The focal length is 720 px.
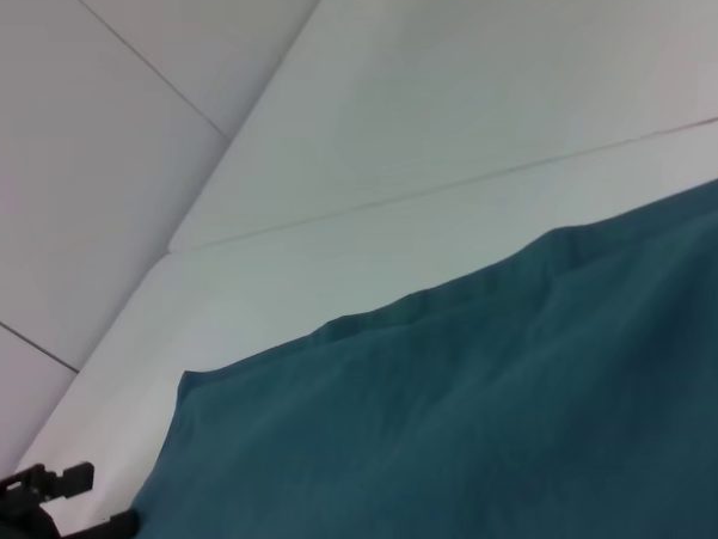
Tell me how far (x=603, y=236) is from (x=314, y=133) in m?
0.490

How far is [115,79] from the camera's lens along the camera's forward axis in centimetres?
96.7

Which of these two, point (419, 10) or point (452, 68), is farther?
point (419, 10)

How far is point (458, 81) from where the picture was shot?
0.665m

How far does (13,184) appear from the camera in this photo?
2.846 ft

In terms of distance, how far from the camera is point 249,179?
0.892 m

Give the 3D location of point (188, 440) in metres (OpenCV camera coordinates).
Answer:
(-0.135, 0.135, 0.573)

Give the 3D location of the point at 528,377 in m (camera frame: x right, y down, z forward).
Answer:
(0.088, 0.056, 0.377)

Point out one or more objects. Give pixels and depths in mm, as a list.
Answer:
- shirt (473, 428): 381 mm

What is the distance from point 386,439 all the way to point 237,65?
0.808 m

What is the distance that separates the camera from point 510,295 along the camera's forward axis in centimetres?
42.7

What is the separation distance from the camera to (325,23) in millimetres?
1102

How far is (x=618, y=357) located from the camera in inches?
13.69

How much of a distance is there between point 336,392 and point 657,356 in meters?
0.213

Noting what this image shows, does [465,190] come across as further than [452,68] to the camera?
No

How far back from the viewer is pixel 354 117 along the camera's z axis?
2.569ft

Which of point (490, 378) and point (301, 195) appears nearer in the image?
point (490, 378)

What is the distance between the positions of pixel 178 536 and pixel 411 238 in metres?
0.266
